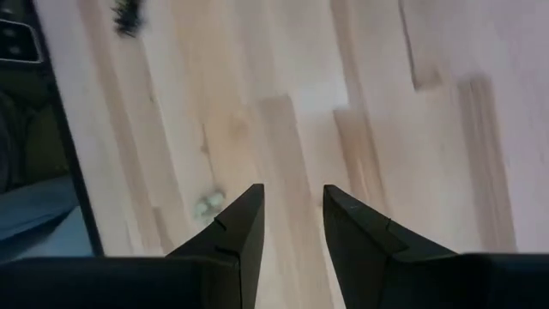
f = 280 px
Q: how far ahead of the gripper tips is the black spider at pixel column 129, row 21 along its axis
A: Close to 198mm.
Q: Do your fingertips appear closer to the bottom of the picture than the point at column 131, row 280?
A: No.
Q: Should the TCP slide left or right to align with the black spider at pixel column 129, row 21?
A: Hmm, left.
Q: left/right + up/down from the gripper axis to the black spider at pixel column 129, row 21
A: It's 149mm to the left and 82mm up in the gripper's frame.
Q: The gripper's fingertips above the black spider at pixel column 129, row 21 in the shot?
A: No.
